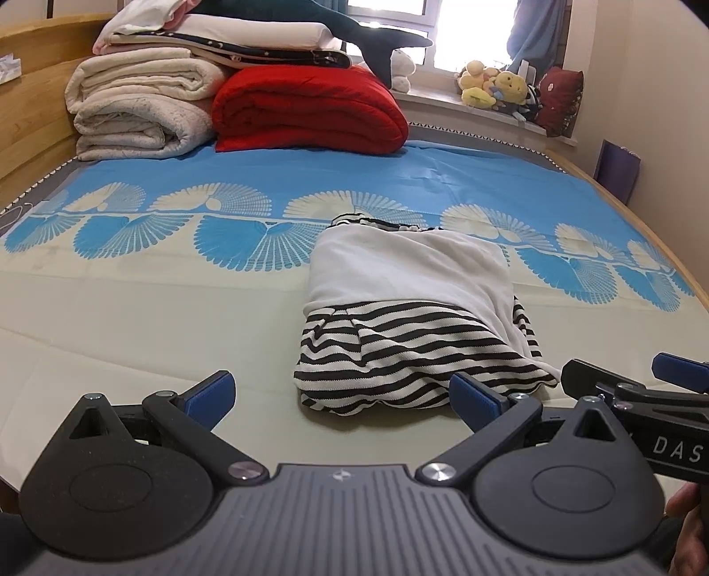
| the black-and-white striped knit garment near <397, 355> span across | 10 cm |
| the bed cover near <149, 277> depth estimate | 44 cm |
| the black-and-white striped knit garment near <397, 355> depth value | 29 cm |
